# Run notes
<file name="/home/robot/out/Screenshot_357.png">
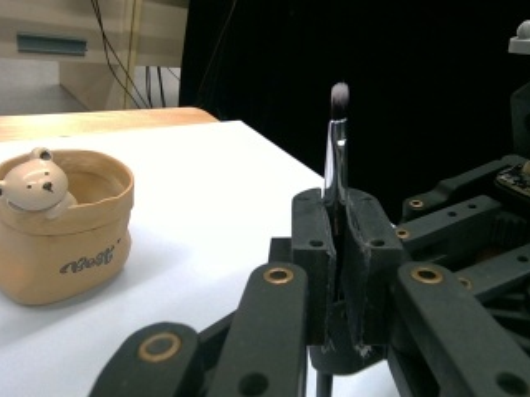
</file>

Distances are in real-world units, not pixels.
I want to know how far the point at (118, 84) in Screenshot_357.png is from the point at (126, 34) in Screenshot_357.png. 0.7 feet
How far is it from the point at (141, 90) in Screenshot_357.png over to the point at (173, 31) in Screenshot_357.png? 1.0 feet
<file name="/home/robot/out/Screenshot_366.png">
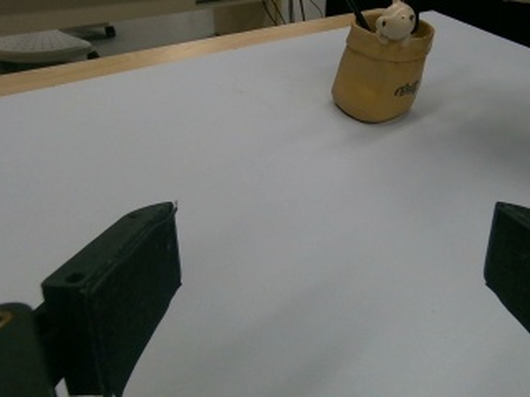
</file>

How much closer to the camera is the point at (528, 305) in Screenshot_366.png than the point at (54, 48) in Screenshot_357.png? 4.1 feet
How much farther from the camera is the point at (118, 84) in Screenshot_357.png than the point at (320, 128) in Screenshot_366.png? 4.1 feet
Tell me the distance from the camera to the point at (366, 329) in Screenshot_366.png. 0.6 feet
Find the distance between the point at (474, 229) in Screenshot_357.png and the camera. 0.4 feet
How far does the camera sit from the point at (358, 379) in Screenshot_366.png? 0.6 feet
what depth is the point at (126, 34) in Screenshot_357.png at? 4.8 feet
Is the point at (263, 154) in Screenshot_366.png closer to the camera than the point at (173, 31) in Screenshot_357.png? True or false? true
